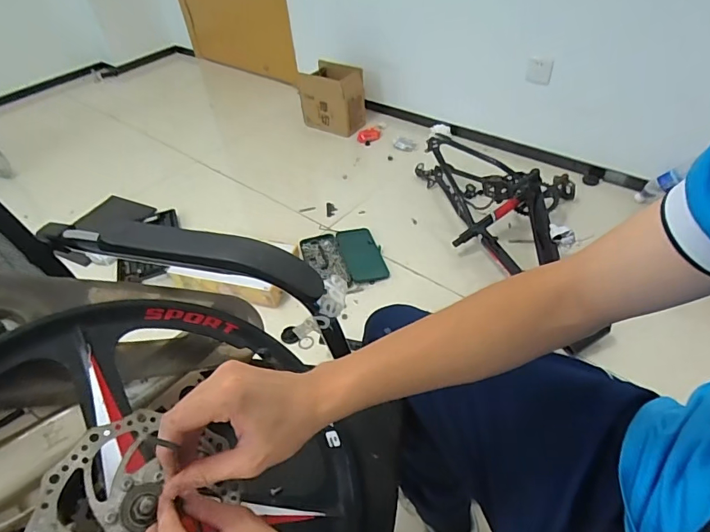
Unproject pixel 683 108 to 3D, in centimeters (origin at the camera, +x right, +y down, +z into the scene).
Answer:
(135.4, -64.9, 184.2)

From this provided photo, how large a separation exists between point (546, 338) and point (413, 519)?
67.5 cm

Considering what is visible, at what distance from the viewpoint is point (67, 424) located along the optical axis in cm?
43.9

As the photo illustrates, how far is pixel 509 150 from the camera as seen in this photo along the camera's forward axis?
1.804m

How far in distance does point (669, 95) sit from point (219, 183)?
6.057 ft

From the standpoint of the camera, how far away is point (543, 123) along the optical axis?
186.7 cm

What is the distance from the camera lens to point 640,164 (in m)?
2.068

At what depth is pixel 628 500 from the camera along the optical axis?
0.413 metres

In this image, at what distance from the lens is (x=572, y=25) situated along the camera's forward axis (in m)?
1.438

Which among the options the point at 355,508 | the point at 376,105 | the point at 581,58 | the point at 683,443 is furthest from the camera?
the point at 376,105

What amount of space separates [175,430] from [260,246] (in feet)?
0.821

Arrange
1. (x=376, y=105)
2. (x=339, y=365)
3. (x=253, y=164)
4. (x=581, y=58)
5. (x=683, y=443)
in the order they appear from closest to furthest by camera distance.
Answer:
(x=339, y=365) → (x=683, y=443) → (x=581, y=58) → (x=253, y=164) → (x=376, y=105)

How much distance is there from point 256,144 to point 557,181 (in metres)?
1.234

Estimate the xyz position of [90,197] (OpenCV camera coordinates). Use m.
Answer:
(-1.016, -0.264, 1.720)

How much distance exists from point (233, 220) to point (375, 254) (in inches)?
22.13

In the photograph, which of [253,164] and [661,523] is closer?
[661,523]

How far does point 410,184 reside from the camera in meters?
1.709

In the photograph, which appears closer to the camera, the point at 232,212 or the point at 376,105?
the point at 232,212

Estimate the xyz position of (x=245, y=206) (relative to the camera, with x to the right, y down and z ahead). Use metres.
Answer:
(-0.408, -0.222, 1.673)

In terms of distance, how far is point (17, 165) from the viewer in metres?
1.939

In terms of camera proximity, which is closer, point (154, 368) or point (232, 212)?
point (154, 368)

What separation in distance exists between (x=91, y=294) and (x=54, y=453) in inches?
6.79

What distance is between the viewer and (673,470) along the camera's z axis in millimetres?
401
